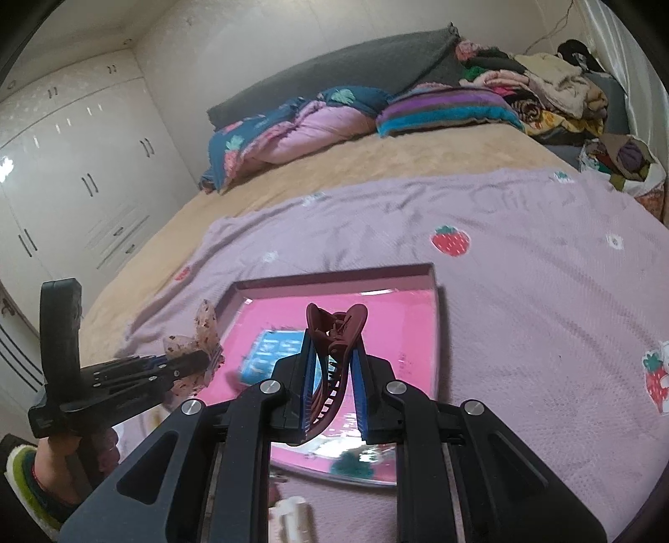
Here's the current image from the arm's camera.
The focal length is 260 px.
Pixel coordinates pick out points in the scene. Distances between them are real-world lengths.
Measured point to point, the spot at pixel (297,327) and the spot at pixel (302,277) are 6.8 centimetres apart.
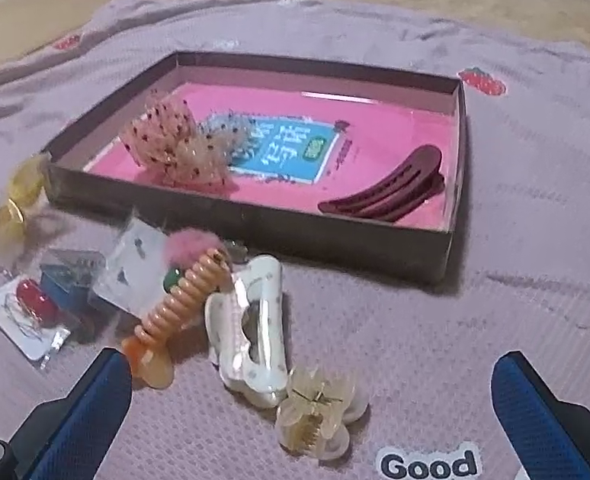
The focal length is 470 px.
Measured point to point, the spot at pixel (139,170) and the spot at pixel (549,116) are 38.8 centimetres apart.
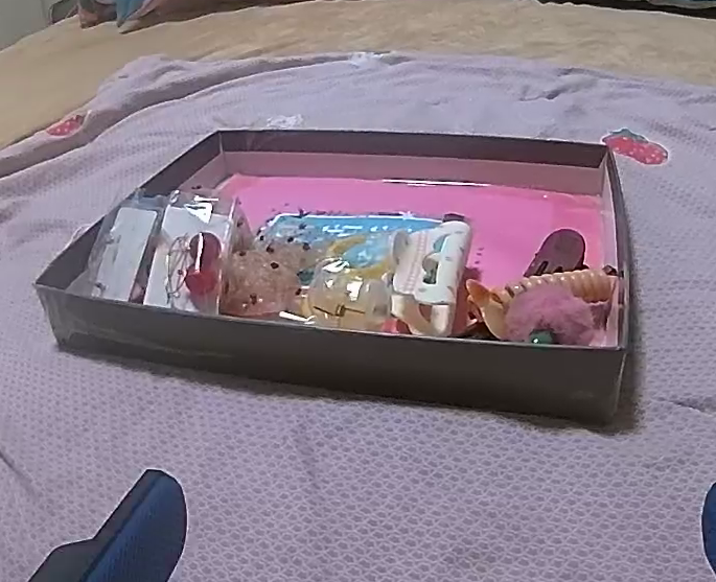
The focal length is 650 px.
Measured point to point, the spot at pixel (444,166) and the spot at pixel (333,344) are 22.7 centimetres apart.
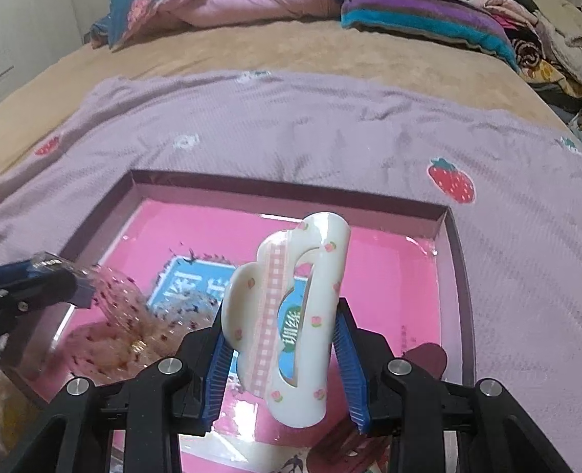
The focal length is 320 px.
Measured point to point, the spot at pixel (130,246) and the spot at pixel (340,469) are 24.6 centimetres apart.
